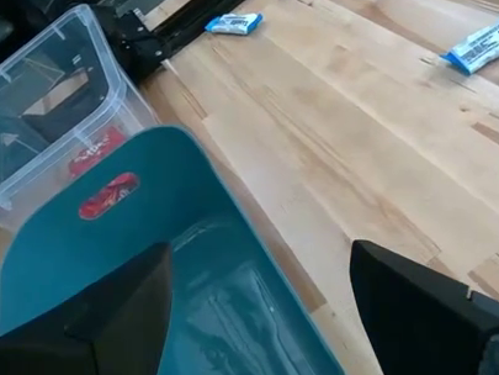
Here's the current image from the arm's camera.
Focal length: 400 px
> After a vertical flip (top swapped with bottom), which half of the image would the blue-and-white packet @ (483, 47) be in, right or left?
right
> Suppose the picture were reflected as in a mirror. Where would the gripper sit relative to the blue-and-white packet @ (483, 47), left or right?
right
